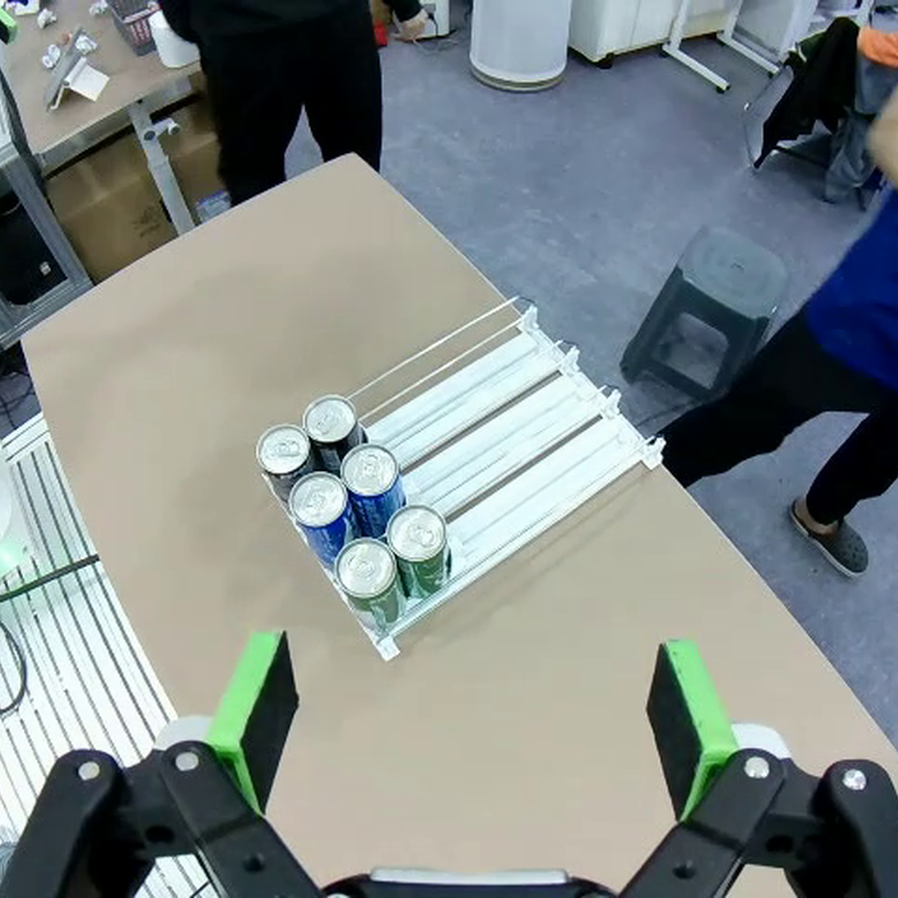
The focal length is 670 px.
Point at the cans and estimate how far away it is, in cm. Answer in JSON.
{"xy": [354, 507], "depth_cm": 60.4}
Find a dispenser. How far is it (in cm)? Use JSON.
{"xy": [509, 440], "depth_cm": 75.8}
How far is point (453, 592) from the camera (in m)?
0.685
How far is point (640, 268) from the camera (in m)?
2.038
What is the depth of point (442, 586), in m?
0.681
